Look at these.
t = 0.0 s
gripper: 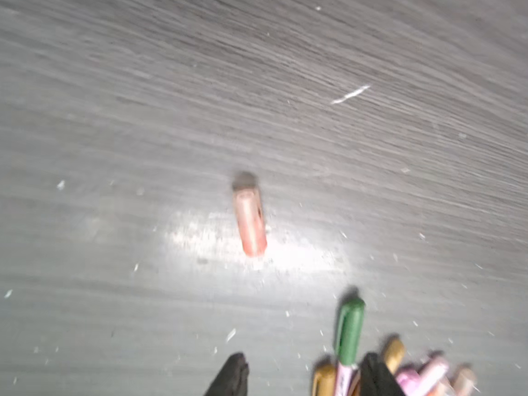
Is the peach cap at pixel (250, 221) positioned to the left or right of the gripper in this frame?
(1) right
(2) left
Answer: (2) left
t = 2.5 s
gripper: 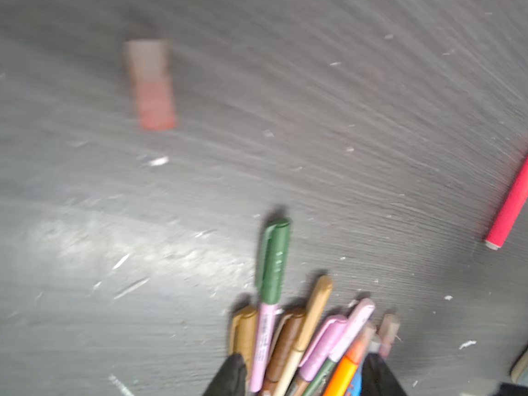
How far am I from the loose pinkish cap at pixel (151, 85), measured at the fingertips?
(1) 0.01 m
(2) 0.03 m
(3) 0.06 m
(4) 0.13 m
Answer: (4) 0.13 m
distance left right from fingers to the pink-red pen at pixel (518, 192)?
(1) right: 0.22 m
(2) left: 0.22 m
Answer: (1) right: 0.22 m
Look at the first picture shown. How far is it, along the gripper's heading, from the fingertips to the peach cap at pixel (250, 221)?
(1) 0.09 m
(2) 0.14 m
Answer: (1) 0.09 m
